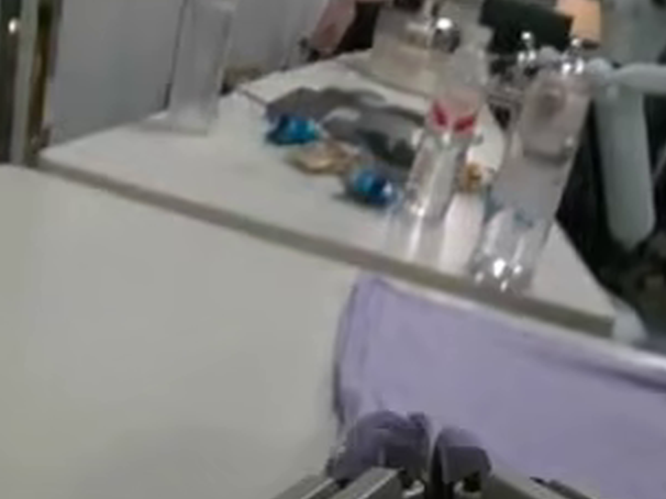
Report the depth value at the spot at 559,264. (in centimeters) 83.9 centimeters
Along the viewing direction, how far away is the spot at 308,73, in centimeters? 205.0 centimeters
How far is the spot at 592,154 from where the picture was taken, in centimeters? 236.9 centimeters
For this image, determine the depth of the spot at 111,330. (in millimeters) 452 millimeters
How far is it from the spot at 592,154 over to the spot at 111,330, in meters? 2.193 meters
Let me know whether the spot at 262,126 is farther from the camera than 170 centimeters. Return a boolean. false
